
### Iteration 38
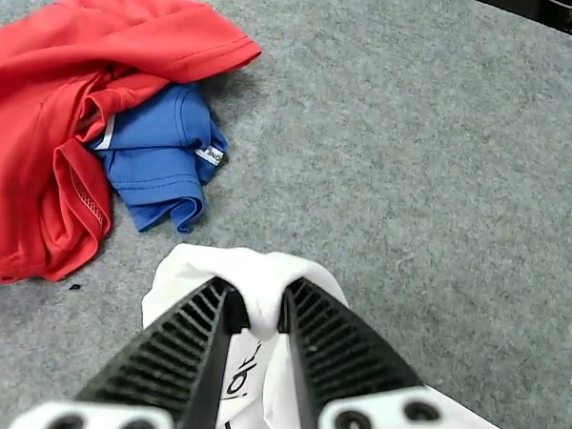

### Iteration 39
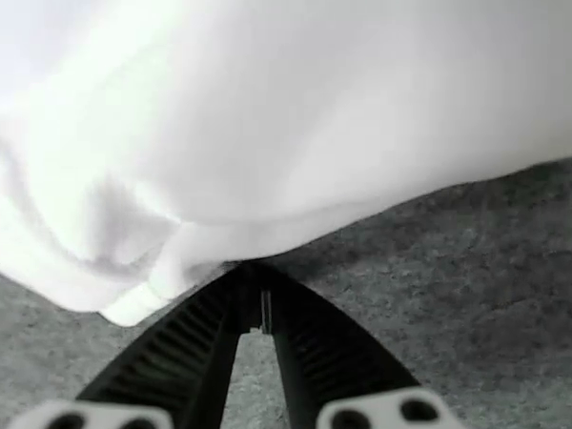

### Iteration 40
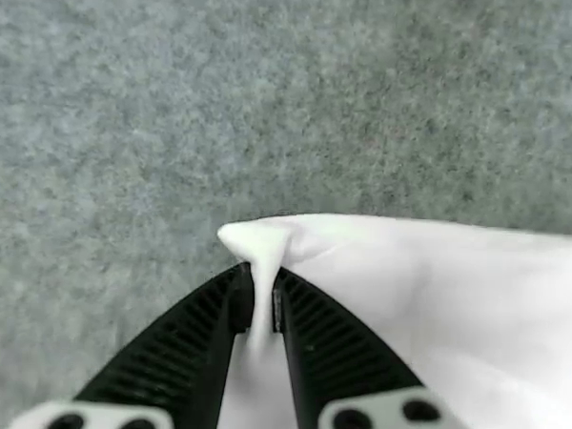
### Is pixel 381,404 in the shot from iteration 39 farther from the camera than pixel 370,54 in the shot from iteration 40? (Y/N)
N


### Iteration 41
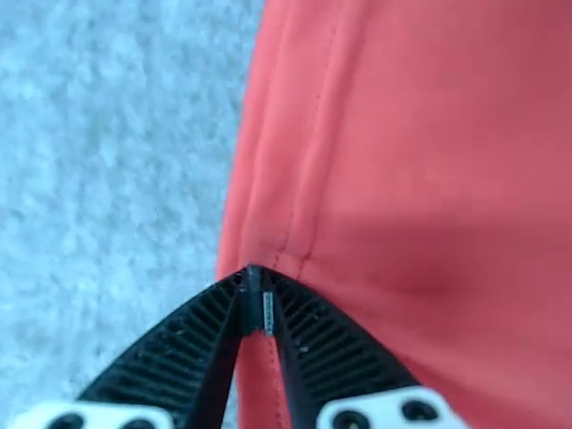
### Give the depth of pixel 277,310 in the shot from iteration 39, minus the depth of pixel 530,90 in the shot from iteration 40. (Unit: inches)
-0.8 inches

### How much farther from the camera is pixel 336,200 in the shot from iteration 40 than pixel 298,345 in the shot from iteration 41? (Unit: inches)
1.2 inches

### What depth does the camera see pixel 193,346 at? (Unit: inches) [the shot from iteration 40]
3.7 inches

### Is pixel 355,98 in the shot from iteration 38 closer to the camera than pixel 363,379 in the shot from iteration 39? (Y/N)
N

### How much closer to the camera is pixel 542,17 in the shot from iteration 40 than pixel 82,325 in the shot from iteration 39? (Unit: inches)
0.9 inches

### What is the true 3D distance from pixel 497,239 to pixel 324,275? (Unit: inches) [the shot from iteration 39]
2.0 inches

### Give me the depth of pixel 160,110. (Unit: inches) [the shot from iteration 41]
4.8 inches

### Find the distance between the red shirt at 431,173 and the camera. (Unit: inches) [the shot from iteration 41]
5.0 inches

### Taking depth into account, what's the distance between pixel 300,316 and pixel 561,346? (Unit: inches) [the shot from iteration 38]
10.2 inches

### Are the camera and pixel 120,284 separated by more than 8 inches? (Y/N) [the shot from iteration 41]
N

